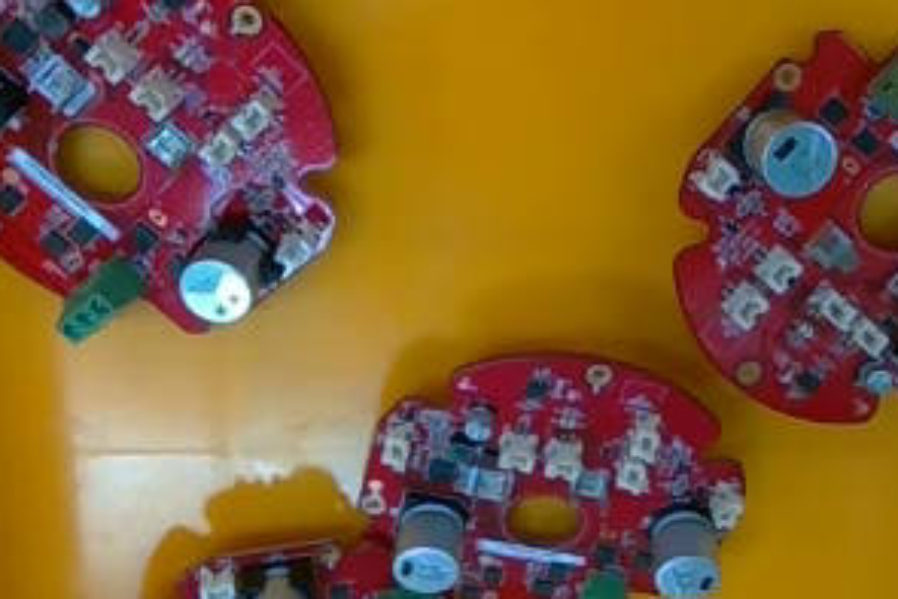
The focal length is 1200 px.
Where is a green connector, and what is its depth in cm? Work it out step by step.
Location: (114, 287)
Edges: (65, 335), (136, 265)
Span in the image = √((136 − 65)² + (335 − 265)²) = 100 px
Real span ≈ 2.1 cm
Distance = focal length × real span / span in the image = 1200 × 2.1 / 100 = 25.2 cm
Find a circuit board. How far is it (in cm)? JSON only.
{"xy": [789, 287], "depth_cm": 27.0}
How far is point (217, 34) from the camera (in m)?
0.238
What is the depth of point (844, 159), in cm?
26.5
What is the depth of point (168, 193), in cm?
25.7
